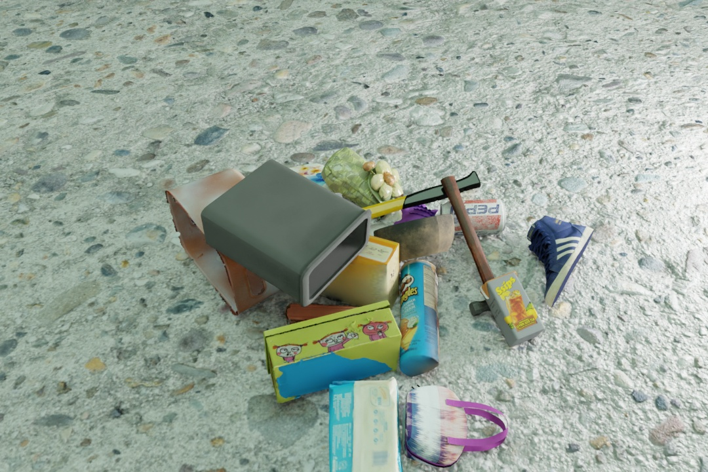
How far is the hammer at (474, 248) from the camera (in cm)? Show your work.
Opposite edges: (454, 176), (477, 315)
Real size across the line of sight ≈ 28.8 cm
Size in pixels = √((477 − 454)² + (315 − 176)²) = 141 px
Focal length ≈ 600 px
Distance = focal length × real size / size in pixels = 600 × 28.8 / 141 = 122.6 cm
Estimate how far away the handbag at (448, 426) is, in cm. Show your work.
Opposite edges: (405, 425), (507, 426)
Real size across the line of sight ≈ 16.6 cm
Size in pixels = √((507 − 405)² + (426 − 425)²) = 102 px
Distance = focal length × real size / size in pixels = 600 × 16.6 / 102 = 97.6 cm
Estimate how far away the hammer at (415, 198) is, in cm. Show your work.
Opposite edges: (370, 212), (478, 177)
Real size across the line of sight ≈ 24.4 cm
Size in pixels = √((478 − 370)² + (212 − 177)²) = 114 px
Distance = focal length × real size / size in pixels = 600 × 24.4 / 114 = 128.4 cm
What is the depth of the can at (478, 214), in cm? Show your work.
Opposite edges: (438, 213), (504, 210)
Real size across the line of sight ≈ 14.5 cm
Size in pixels = √((504 − 438)² + (213 − 210)²) = 66 px
Distance = focal length × real size / size in pixels = 600 × 14.5 / 66 = 131.8 cm
